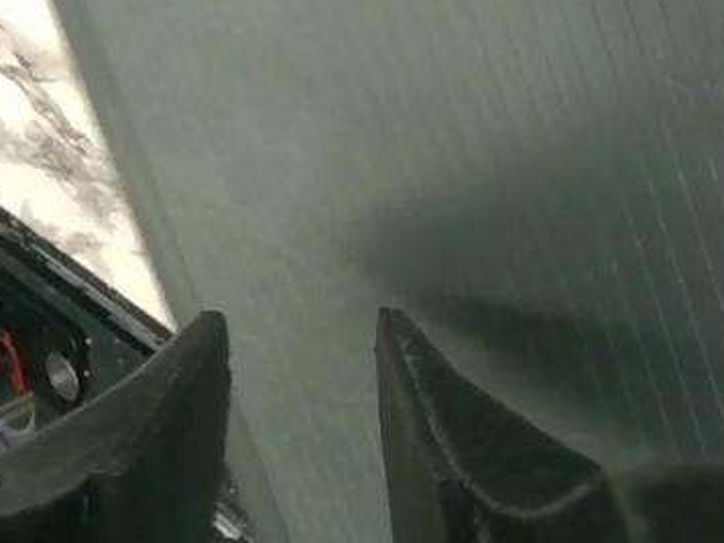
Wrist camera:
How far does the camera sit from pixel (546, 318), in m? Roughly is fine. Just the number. 0.16
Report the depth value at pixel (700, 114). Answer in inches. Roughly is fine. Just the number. 5
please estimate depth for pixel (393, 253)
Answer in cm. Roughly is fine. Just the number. 17
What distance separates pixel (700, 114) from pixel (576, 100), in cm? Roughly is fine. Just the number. 2
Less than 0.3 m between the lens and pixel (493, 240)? yes
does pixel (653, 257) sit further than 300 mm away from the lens no
